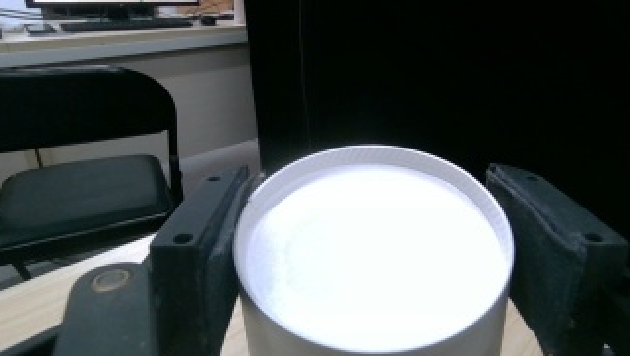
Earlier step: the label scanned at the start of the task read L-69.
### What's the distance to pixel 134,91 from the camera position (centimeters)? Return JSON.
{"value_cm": 87.4}

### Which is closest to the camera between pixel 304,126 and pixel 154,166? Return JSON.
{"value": "pixel 154,166"}

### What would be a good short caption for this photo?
Robot gripper at work near a desk

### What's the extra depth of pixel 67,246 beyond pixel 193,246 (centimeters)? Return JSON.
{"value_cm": 90.2}

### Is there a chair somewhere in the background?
Yes, there is a black chair on the left.

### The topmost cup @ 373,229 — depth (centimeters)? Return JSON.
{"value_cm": 9.1}

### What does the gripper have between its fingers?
It has a round white container or lidded cylinder between its fingers.

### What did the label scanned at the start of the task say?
The label scanned at the start read L-69.

